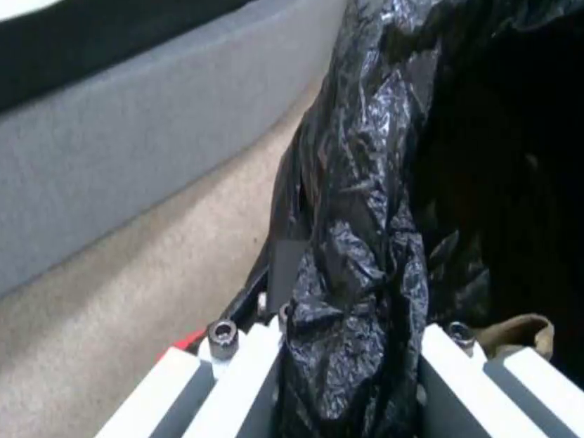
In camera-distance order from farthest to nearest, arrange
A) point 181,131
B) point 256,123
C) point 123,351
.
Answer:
point 256,123 → point 181,131 → point 123,351

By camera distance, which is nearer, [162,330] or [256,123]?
[162,330]

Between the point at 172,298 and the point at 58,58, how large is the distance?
0.235 m

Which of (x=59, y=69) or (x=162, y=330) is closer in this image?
(x=59, y=69)

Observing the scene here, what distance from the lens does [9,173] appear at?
0.339 m

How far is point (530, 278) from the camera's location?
220mm

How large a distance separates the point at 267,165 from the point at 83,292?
327 mm

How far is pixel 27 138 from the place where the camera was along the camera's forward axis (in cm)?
33.6

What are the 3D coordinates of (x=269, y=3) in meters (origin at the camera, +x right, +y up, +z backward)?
(-0.037, 0.263, -0.563)

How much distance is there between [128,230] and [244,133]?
0.773 feet

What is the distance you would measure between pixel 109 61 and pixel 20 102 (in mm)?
92

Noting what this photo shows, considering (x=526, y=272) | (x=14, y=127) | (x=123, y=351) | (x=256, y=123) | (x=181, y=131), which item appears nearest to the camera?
(x=526, y=272)

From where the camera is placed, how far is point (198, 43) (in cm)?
45.6

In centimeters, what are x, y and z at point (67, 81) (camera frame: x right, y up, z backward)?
(-22.6, 10.4, -34.3)

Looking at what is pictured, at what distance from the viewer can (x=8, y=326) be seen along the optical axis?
1.271 ft

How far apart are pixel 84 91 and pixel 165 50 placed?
106mm

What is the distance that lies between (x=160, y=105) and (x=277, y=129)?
0.287m

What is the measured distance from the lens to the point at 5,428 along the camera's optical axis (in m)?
0.334

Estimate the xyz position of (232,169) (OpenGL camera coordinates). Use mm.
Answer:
(-105, 64, -601)

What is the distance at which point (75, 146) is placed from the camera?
0.379 meters

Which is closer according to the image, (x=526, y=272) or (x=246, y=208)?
(x=526, y=272)

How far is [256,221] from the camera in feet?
1.779

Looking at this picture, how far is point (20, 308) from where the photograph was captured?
400 mm
